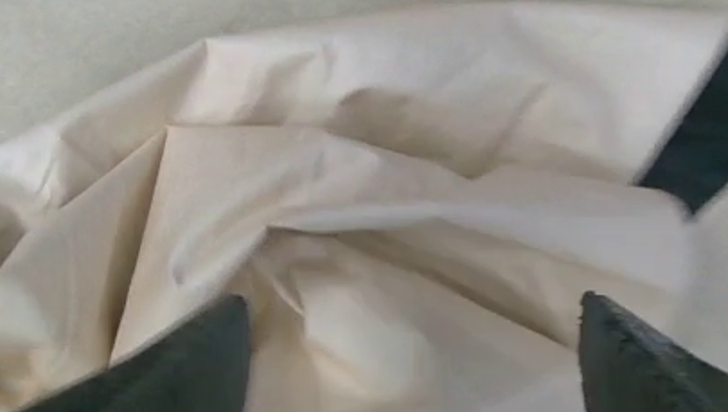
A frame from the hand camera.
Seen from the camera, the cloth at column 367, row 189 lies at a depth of 20 centimeters.
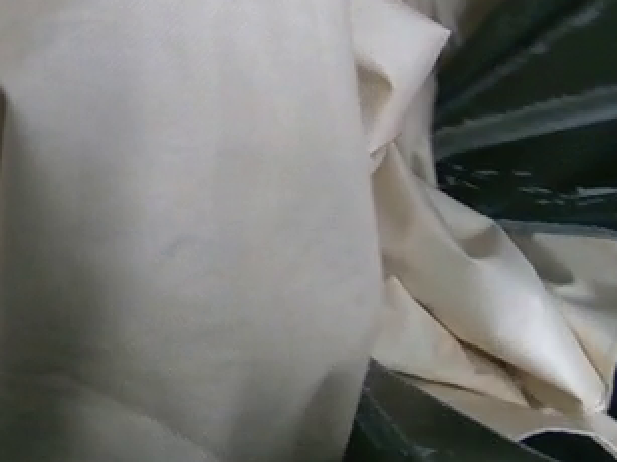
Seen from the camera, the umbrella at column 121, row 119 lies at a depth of 9 centimeters.
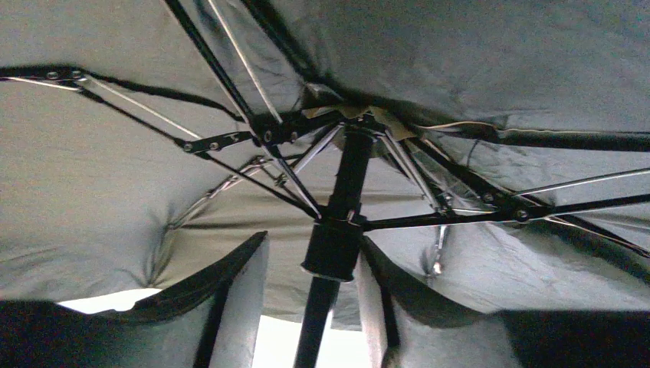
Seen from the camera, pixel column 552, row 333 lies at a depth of 3 centimeters.
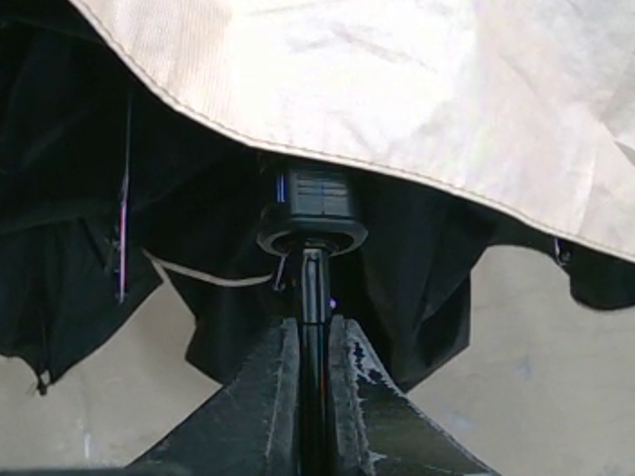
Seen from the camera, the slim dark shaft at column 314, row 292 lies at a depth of 13 centimeters.
